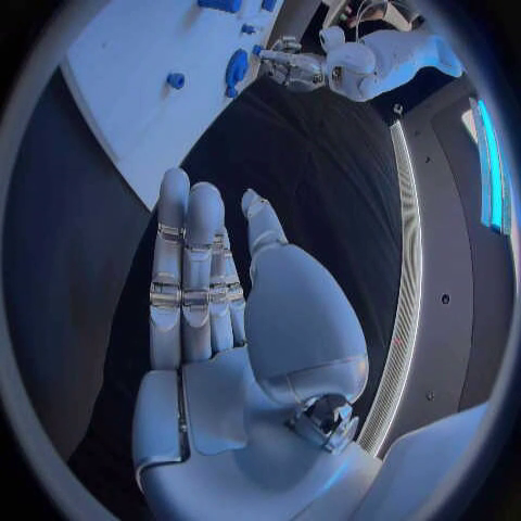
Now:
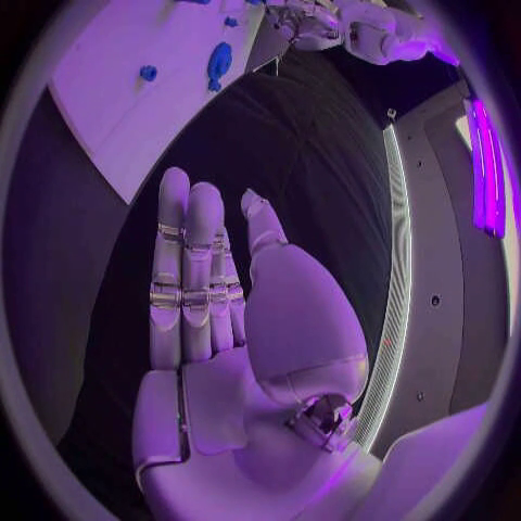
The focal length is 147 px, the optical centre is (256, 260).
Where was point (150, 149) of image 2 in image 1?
[172, 155]
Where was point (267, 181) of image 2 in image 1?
[279, 183]
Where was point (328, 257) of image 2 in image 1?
[339, 257]
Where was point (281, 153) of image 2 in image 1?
[292, 154]
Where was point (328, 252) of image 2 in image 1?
[339, 251]
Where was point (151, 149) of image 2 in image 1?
[173, 155]
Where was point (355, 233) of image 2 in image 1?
[365, 232]
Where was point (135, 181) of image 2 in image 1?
[157, 187]
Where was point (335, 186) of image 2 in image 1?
[345, 185]
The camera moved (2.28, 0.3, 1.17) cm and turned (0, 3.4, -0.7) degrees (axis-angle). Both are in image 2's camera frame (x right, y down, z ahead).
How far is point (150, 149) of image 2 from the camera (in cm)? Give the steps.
In image 1: (172, 155)
Lens distortion: too large to triangulate
Depth by eye ≈ 16.8 cm
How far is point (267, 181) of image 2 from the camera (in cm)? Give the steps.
In image 1: (279, 183)
Lens distortion: too large to triangulate
Depth by eye ≈ 63.9 cm
